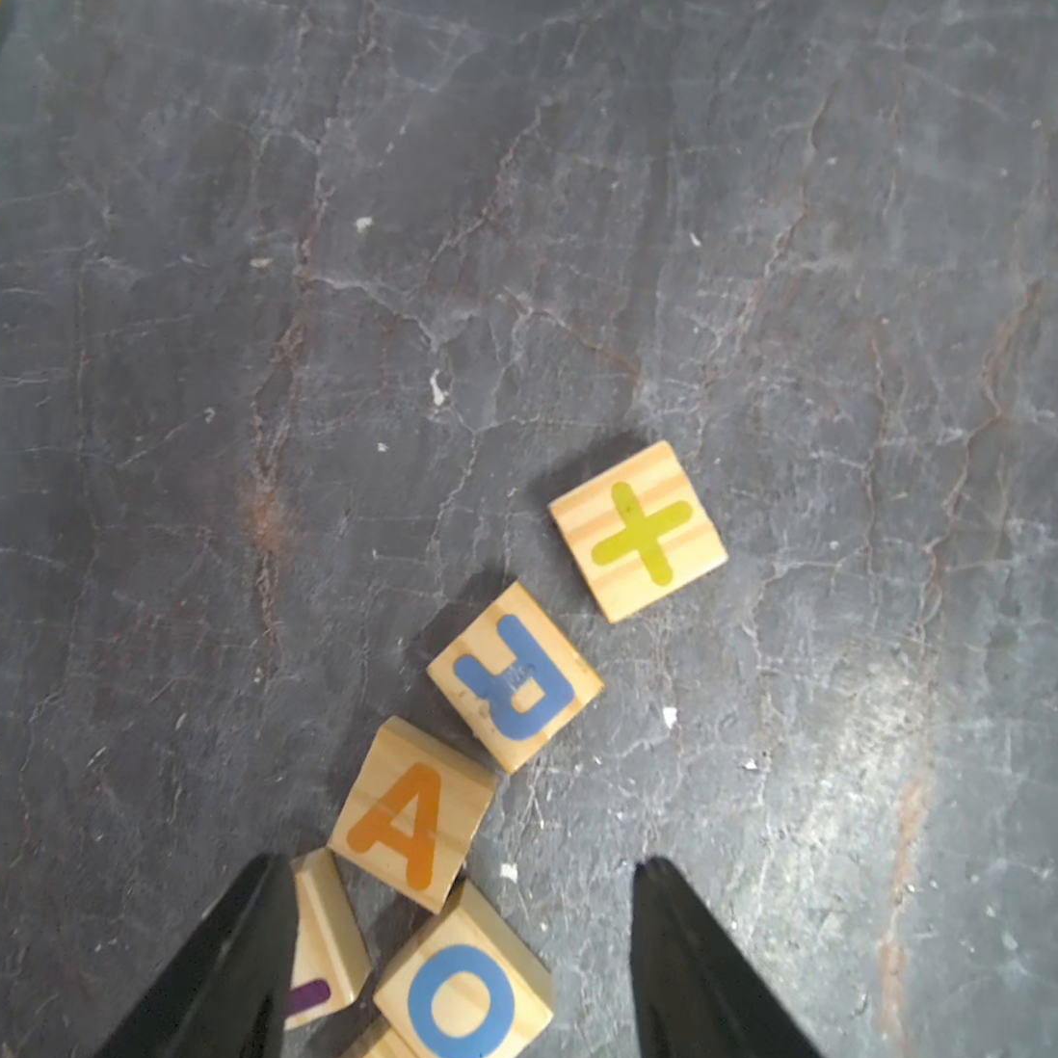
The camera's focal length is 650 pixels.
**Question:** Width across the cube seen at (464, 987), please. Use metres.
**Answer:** 0.033 metres

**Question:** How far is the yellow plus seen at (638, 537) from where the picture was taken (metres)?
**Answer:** 0.144 metres

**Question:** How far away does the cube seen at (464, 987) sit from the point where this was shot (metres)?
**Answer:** 0.144 metres

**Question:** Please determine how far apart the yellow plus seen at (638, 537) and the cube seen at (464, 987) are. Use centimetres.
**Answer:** 10.1 centimetres

